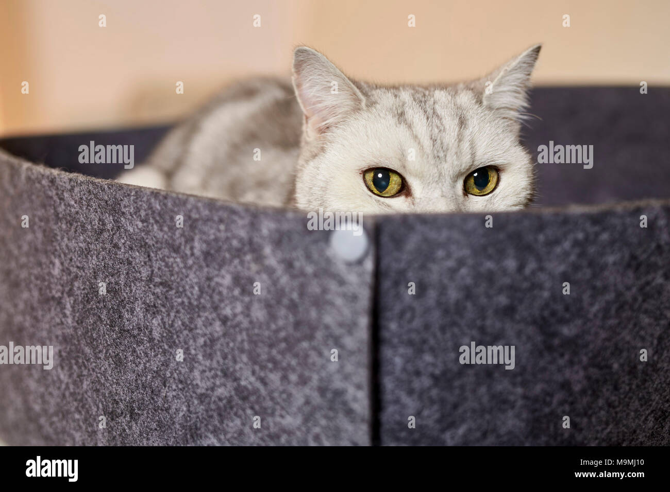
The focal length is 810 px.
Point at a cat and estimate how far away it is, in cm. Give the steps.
Location: (353, 142)
Endpoints: (122, 175), (517, 138)
Apparent size = sqrt((517 - 122)^2 + (175 - 138)^2) = 397 px
Physical size: about 20.0 cm
Depth = focal length * physical size / apparent size = 810 * 20.0 / 397 = 40.8 cm
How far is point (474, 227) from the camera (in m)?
0.29
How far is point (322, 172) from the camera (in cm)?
39.9
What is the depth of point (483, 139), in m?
0.40
